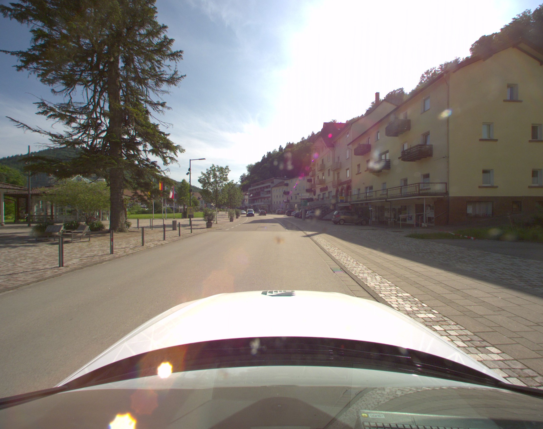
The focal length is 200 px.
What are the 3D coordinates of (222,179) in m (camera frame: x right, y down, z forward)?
(-6.85, -4.30, 26.45)

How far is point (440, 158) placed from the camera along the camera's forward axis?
55.9 ft

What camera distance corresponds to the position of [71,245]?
29.9 feet

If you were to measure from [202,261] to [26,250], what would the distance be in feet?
25.5

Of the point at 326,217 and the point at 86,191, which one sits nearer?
the point at 86,191

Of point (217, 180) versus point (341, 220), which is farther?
point (217, 180)

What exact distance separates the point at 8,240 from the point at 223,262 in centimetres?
1230

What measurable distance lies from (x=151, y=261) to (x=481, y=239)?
14.5 metres

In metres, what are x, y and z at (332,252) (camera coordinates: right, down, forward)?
(2.21, 1.50, 7.84)

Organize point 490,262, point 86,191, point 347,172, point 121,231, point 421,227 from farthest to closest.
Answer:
1. point 347,172
2. point 86,191
3. point 421,227
4. point 121,231
5. point 490,262

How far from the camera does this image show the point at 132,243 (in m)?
9.90

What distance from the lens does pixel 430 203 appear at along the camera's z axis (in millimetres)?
17892

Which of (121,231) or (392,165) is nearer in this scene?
(121,231)

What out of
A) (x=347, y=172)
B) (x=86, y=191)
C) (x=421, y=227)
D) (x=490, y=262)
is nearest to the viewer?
(x=490, y=262)

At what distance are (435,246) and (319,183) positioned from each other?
4060 centimetres

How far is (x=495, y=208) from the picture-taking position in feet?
53.9

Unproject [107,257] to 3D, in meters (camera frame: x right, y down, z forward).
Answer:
(-5.81, 1.52, 7.06)

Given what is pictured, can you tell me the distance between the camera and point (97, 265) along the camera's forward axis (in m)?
6.34

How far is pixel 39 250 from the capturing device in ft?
26.1

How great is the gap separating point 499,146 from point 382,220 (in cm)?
1209

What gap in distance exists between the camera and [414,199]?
62.7 feet

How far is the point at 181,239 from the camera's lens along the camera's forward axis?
1184 cm

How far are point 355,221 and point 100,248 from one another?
21711mm
